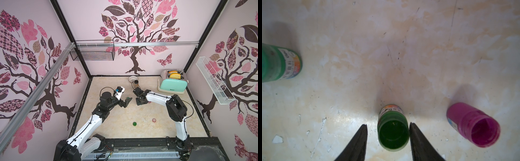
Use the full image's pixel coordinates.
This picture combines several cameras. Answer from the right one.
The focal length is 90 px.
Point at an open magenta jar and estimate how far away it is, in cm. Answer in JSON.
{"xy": [472, 125], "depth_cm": 8.7}
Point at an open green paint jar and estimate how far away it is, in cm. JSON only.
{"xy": [393, 131], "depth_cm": 9.1}
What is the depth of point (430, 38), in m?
0.108
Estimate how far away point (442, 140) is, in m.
0.124
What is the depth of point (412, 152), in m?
0.089
